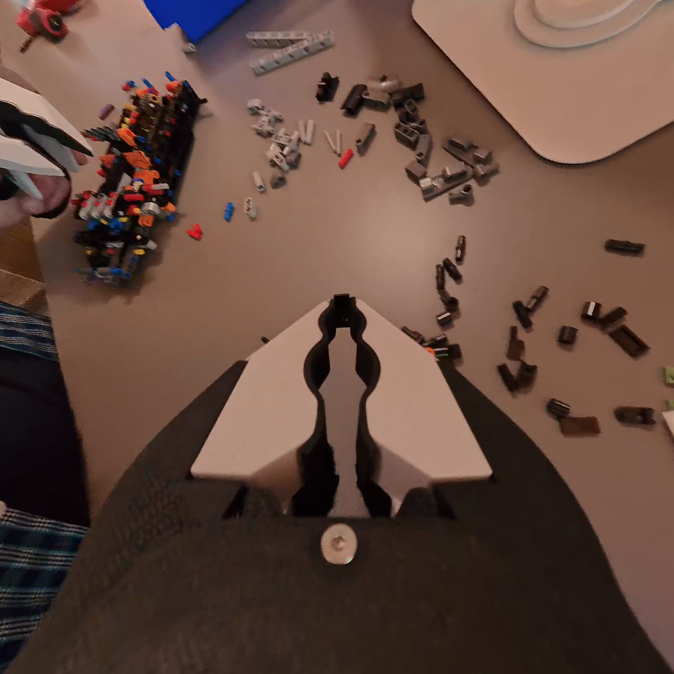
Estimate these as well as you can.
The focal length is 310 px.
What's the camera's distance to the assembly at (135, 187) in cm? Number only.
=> 28.1
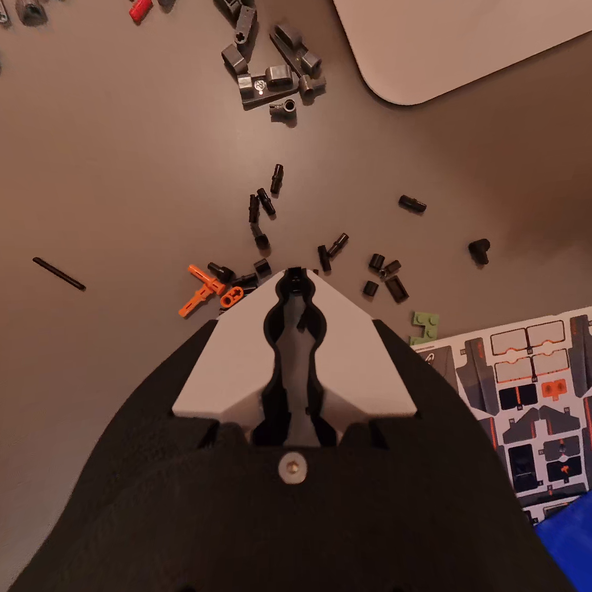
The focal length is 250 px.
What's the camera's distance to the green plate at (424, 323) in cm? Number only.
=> 15.7
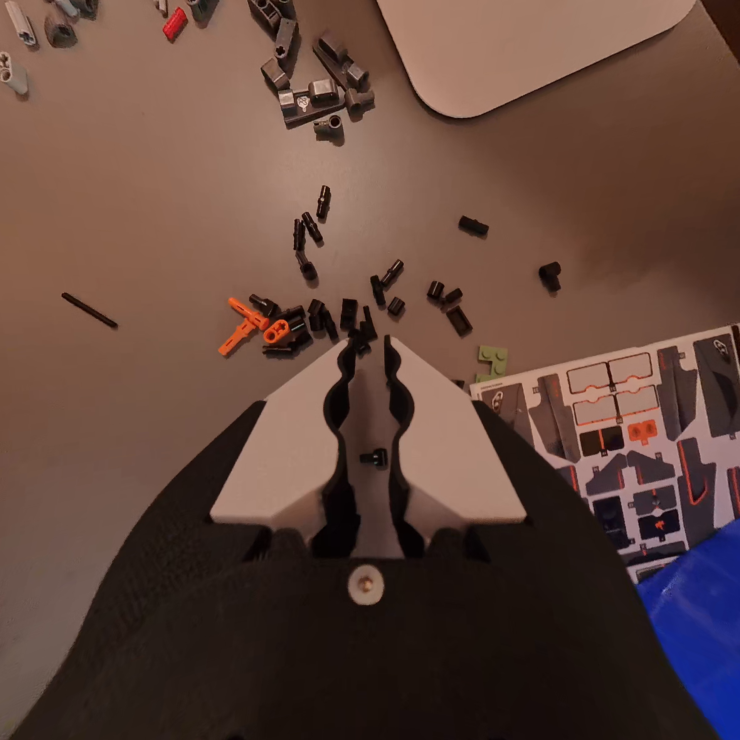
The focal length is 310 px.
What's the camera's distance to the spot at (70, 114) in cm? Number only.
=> 17.1
